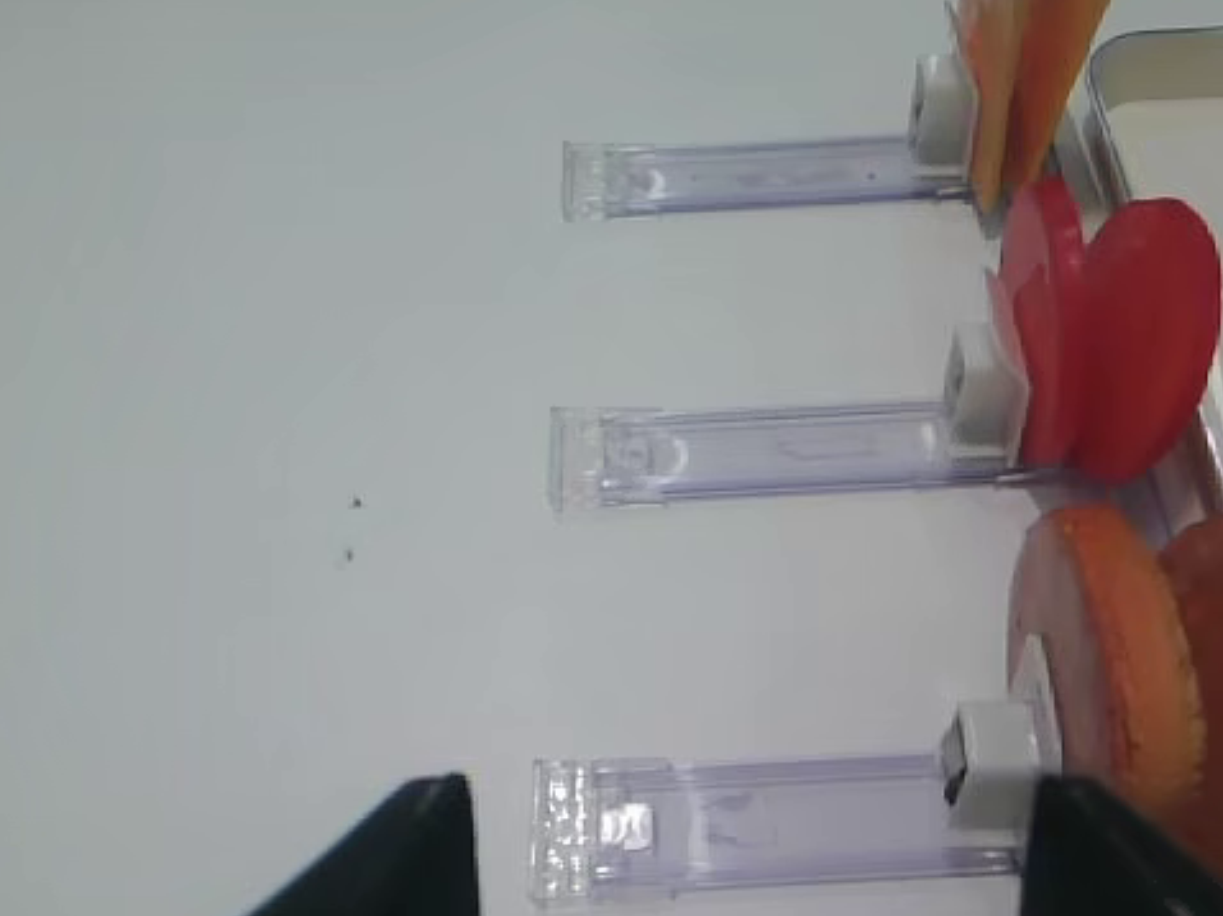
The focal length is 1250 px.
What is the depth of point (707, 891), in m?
0.324
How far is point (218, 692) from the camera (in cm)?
36.3
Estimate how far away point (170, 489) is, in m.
0.407
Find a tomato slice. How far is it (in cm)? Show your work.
Pixel: (1155, 259)
Endpoints: (1141, 472), (1159, 201)
Span in pixels = √((1159 - 1141)² + (472 - 201)²) = 272 px
Actual span ≈ 7.9 cm
Distance = focal length × actual span / span in pixels = 1250 × 7.9 / 272 = 36.3 cm
